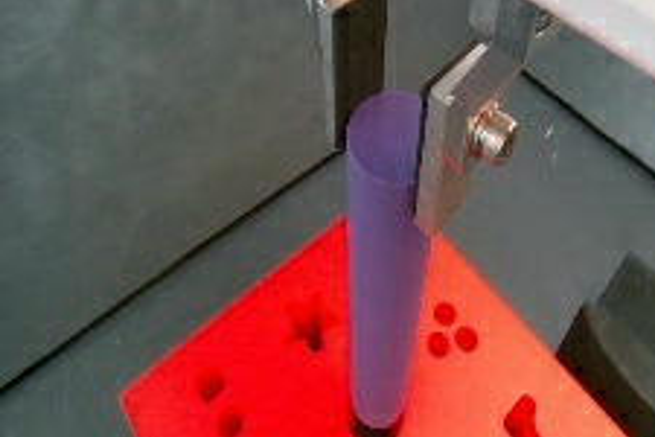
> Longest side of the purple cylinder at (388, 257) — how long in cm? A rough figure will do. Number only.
14
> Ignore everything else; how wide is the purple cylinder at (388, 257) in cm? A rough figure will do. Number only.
3
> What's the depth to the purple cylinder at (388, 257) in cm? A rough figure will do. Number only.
16
